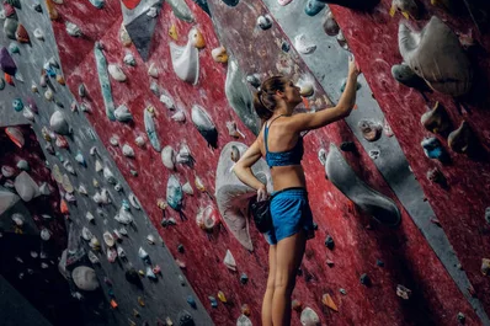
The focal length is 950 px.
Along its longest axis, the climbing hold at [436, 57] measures 44.8 centimeters.
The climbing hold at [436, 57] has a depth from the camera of 451.1 centimeters.
